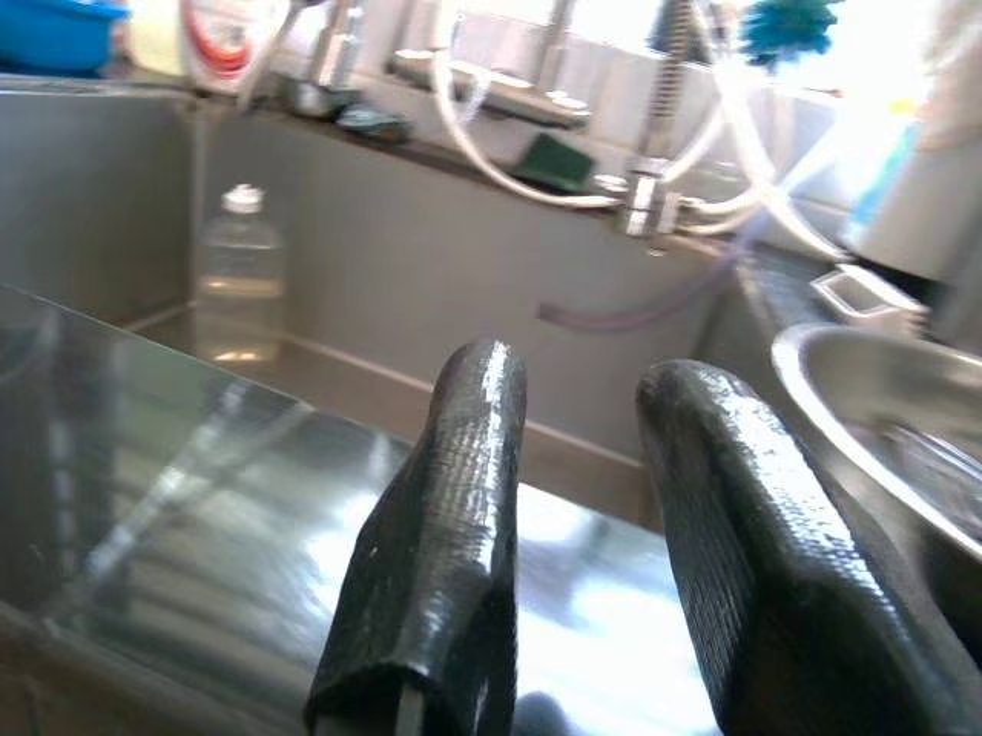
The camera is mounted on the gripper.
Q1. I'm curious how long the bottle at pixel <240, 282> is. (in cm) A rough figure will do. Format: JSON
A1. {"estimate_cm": 16}

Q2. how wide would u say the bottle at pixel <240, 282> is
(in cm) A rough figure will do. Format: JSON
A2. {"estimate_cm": 7}

